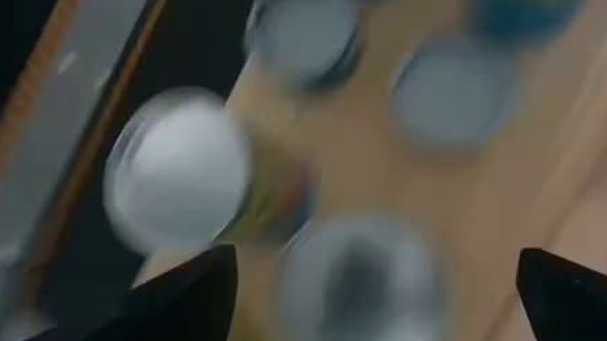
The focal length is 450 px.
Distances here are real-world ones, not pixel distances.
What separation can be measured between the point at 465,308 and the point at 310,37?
17.6 centimetres

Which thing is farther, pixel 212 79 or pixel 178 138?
pixel 212 79

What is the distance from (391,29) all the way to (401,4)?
16 millimetres

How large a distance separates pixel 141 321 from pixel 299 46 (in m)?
0.214

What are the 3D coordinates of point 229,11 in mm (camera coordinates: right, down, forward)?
(-223, -485, 1418)

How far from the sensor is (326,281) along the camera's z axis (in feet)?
0.865

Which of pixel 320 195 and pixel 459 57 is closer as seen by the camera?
pixel 459 57

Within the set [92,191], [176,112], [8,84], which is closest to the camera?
[176,112]

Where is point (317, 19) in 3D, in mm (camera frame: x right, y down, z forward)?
(8, -85, 258)

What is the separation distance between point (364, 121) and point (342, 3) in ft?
0.221

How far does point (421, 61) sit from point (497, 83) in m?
0.040

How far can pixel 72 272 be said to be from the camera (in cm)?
158.8

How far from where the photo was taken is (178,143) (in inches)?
7.74

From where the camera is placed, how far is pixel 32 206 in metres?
1.670

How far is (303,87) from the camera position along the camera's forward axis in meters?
0.284

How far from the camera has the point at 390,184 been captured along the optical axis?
0.257 m

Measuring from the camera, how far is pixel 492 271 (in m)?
0.234

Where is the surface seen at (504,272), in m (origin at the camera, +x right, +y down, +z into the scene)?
(0.171, 0.087, 0.361)

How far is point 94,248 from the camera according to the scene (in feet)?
5.144

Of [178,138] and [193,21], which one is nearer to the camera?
[178,138]

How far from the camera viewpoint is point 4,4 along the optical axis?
1810 mm

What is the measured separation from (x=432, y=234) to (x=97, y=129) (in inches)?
61.88

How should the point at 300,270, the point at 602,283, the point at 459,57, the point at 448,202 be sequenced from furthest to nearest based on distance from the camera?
the point at 300,270, the point at 448,202, the point at 459,57, the point at 602,283
